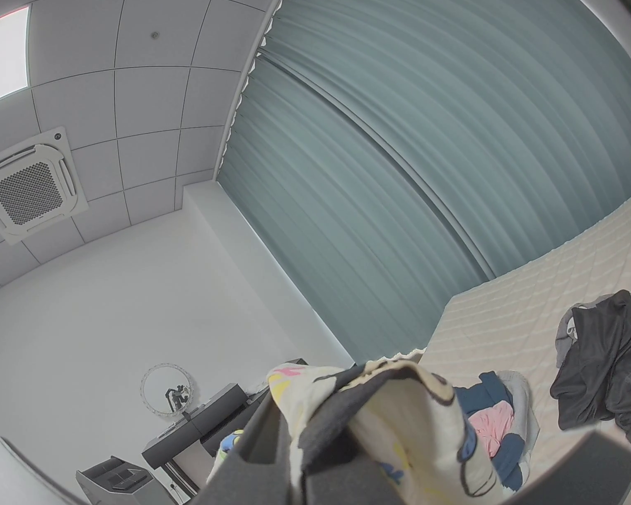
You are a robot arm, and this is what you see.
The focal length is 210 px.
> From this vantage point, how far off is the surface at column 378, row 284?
1711 mm
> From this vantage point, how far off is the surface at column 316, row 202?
1802 mm
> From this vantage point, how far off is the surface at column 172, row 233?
2291 mm
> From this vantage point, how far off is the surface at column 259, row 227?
2425 mm
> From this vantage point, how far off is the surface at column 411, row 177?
1272 mm
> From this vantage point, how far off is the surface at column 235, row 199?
2530 mm
